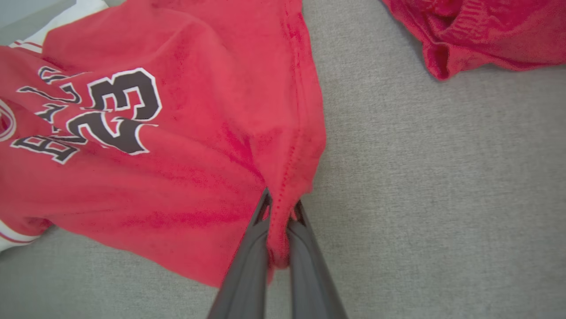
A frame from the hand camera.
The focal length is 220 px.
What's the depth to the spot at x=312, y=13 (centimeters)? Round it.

18 centimeters

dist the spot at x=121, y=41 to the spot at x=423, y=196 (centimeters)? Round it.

27 centimeters

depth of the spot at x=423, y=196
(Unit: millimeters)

133 millimeters

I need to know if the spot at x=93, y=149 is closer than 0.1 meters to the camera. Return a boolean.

False

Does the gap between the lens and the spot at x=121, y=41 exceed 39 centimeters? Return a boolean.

False

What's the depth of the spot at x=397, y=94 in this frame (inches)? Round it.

6 inches

